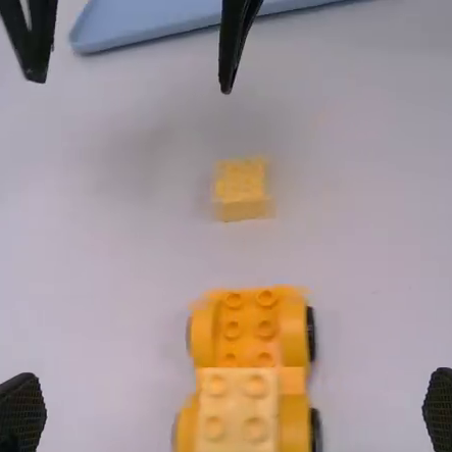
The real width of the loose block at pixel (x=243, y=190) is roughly 3.5cm.
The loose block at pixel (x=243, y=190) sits 24.8cm from the camera.
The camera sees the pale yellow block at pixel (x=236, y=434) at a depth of 15.1cm.
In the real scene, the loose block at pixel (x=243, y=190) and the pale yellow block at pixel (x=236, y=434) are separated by 14.4cm, point to point.
